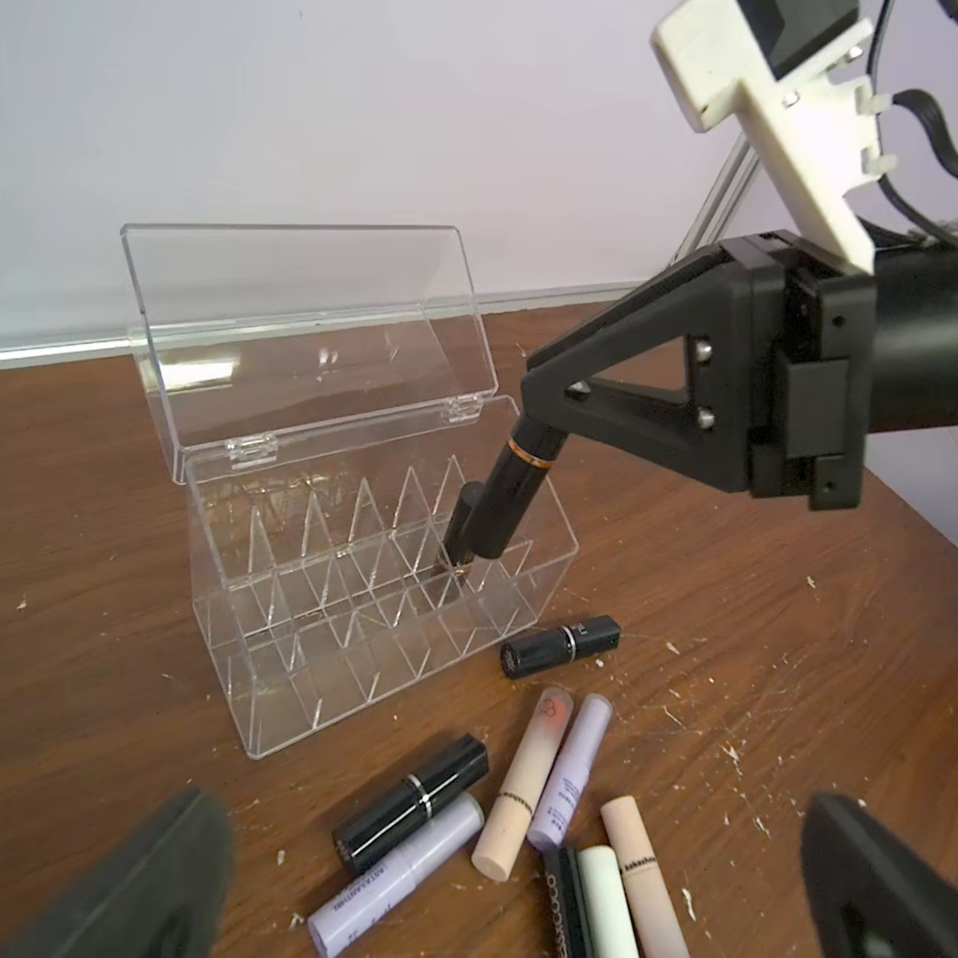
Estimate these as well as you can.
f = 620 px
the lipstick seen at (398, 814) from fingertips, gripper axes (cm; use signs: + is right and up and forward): -4.8, -16.9, 11.6
